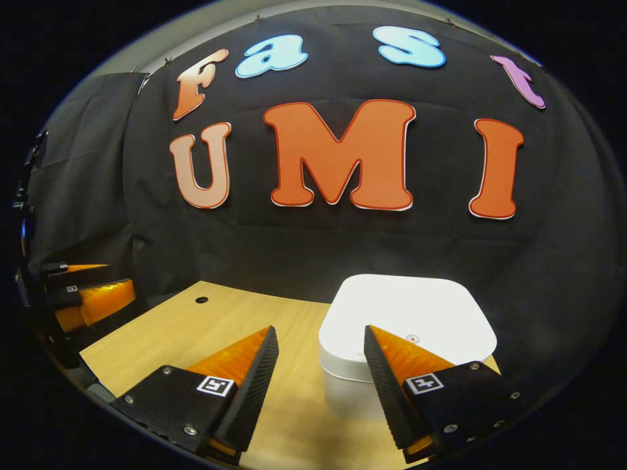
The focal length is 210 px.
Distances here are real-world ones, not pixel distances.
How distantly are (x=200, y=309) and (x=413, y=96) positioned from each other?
961 millimetres

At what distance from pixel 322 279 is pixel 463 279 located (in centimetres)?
43.5

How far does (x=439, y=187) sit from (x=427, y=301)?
0.308 metres

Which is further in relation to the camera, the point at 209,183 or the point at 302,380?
the point at 209,183

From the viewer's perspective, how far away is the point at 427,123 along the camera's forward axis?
345 mm

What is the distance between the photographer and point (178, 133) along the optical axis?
1.672 feet

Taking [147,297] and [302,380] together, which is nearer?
[302,380]

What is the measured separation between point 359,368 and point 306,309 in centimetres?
52.3

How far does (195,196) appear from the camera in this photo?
603 mm

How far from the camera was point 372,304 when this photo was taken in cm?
25.2

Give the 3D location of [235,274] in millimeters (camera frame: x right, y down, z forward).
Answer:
(-291, 165, 727)

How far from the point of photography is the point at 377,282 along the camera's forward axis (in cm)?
30.9

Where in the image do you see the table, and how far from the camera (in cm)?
(191,333), 50.0 cm

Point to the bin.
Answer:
(348, 386)

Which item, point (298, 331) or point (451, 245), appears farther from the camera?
point (298, 331)

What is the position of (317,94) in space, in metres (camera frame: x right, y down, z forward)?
(0.006, -0.369, 0.378)

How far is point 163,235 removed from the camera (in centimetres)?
69.0

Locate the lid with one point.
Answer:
[413, 306]

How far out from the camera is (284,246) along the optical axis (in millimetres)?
600

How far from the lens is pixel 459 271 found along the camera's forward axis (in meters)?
0.481
